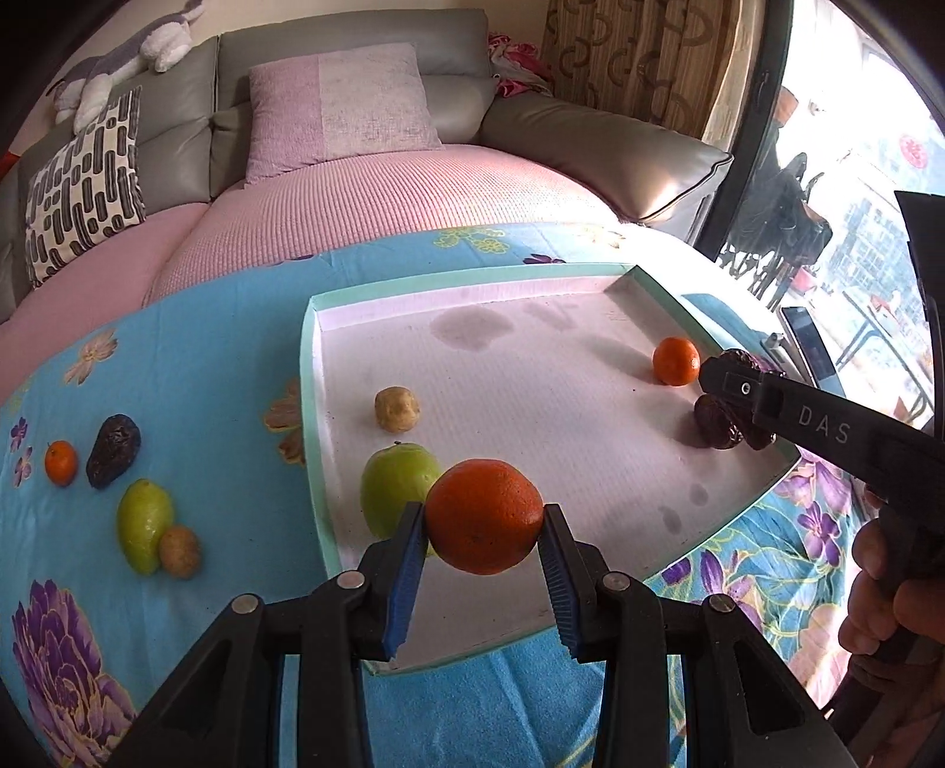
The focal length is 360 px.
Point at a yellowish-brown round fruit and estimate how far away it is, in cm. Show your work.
Pixel: (395, 403)
Endpoints: (397, 386), (397, 433)
Apparent size = 433 - 386 = 47 px
Real size ~ 2.4 cm
Depth = focal length * real size / apparent size = 360 * 2.4 / 47 = 18.4 cm
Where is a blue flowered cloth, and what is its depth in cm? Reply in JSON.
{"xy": [205, 366], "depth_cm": 21.2}
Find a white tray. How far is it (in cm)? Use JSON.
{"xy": [526, 366], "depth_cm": 23.7}
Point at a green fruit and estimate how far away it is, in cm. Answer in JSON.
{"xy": [398, 475], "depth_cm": 14.1}
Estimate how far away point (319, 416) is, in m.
0.19
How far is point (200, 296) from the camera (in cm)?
25.7
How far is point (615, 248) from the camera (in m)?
0.38
